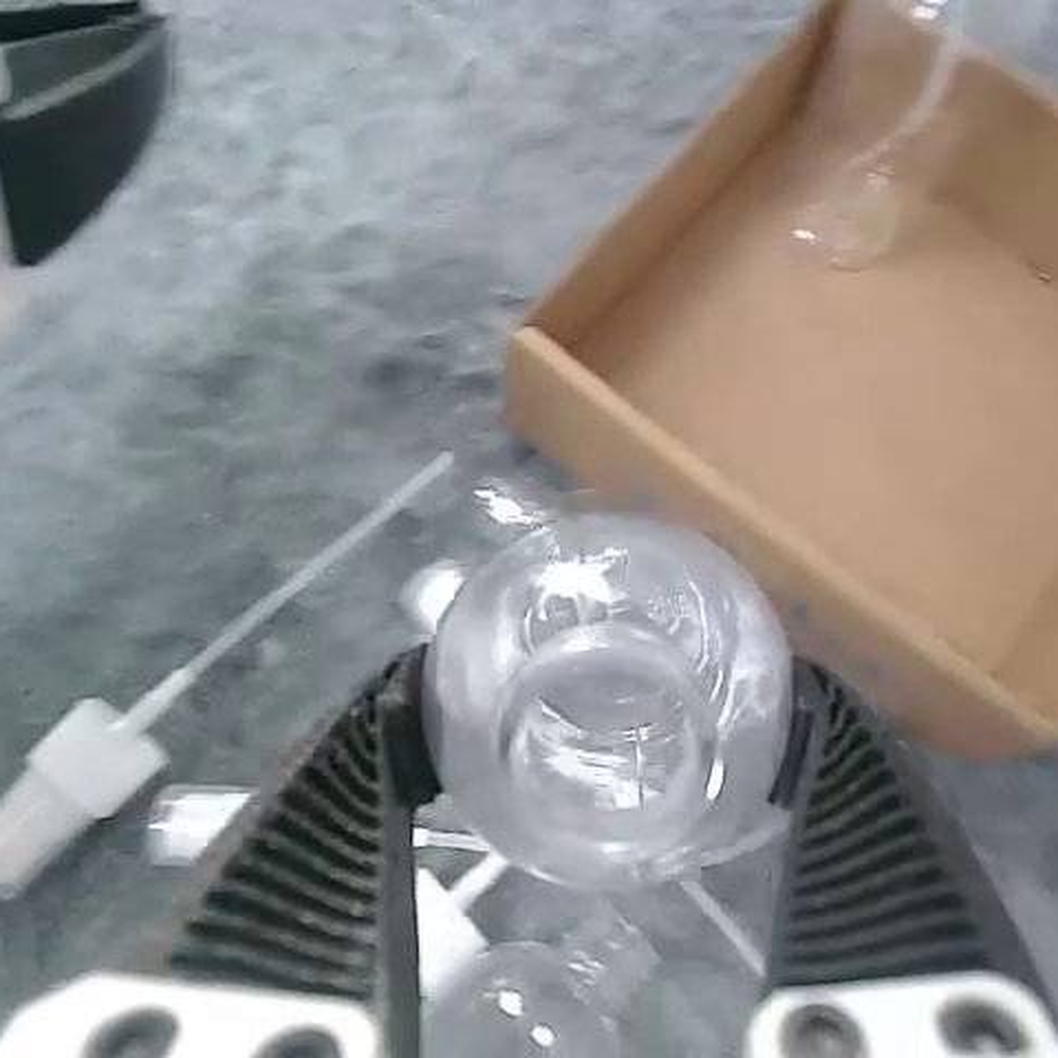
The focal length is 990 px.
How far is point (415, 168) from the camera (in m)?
0.309
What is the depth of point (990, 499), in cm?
31.5
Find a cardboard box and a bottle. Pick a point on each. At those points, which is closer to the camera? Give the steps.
Cardboard box: at (962, 446), depth ≈ 31.9 cm
Bottle: at (609, 671), depth ≈ 11.7 cm
Depths: 11.7 < 31.9
Closer to the camera: bottle
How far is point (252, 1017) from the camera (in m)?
0.075
